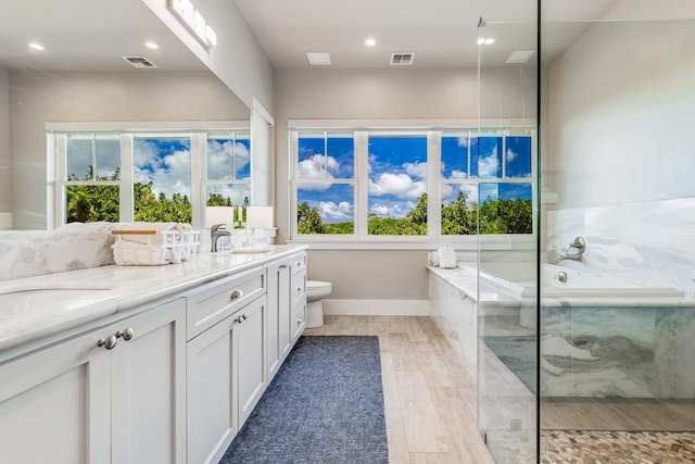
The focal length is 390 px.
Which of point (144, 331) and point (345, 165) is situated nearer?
point (144, 331)

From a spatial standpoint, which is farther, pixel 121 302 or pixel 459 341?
pixel 459 341

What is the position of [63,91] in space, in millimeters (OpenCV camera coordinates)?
(-1026, -506, 1401)

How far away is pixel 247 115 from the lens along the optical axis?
335cm

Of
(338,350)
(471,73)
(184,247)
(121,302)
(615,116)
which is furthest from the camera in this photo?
(471,73)

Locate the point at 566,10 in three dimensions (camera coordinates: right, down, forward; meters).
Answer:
(1.35, -1.36, 2.38)

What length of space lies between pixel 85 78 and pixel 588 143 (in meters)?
2.84

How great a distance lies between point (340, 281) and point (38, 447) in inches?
150

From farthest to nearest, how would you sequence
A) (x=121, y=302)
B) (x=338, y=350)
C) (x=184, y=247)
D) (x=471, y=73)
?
(x=471, y=73)
(x=338, y=350)
(x=184, y=247)
(x=121, y=302)

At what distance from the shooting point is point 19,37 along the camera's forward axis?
119 cm

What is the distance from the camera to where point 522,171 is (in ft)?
4.61

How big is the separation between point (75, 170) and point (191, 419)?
1.02 metres

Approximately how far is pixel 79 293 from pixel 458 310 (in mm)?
2579

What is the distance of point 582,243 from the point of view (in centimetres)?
252

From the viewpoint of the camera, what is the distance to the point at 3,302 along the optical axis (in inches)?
40.7

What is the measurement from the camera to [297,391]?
7.67 feet

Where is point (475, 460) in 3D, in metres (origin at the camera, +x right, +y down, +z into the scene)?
(0.54, 0.97, 1.64)

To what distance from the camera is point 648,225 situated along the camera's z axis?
7.40ft

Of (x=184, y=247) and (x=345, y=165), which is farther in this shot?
(x=345, y=165)

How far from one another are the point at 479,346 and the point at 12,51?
6.90 ft

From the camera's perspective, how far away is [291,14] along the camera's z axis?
10.7ft

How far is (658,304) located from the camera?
2006mm

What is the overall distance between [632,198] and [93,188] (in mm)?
2901
